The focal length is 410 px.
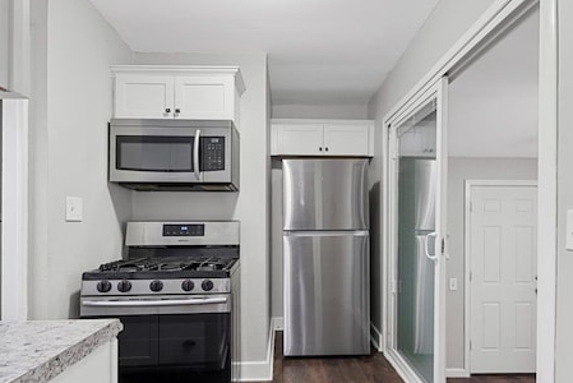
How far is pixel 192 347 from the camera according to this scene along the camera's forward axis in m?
2.23

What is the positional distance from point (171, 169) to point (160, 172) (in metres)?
0.08

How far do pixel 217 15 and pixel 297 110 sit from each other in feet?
6.95

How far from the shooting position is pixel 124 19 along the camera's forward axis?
2811mm

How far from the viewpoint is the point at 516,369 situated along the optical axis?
13.5 ft

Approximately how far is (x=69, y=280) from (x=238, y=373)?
127 cm

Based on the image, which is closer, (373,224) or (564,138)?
(564,138)

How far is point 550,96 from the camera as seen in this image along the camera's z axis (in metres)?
1.35

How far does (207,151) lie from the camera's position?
2830 mm

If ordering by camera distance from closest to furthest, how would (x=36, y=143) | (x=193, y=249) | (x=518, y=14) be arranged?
(x=518, y=14) < (x=36, y=143) < (x=193, y=249)

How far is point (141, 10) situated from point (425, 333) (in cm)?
274

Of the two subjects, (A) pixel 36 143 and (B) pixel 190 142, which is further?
(B) pixel 190 142

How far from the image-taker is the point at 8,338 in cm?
91

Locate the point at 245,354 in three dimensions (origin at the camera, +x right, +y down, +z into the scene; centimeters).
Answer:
(-31, 124, 308)

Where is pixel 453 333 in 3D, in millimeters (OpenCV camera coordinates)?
(1815, 1545, 4318)

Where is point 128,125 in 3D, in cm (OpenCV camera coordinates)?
(-105, -43, 283)

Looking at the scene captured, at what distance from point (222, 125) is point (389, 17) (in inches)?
50.7

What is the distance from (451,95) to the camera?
11.0 feet

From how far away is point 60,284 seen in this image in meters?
2.11

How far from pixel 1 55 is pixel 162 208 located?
261 centimetres

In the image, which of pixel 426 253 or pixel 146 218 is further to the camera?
pixel 146 218

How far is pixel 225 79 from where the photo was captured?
2.93m

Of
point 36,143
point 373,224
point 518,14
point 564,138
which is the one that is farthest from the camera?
point 373,224
